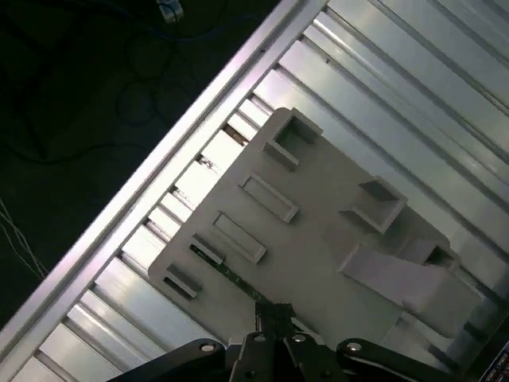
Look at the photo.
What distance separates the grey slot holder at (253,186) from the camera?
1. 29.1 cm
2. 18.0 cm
1.

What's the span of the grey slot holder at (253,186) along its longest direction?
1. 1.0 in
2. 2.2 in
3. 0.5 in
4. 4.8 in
2.

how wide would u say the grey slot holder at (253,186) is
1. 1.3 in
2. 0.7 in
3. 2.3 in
2.

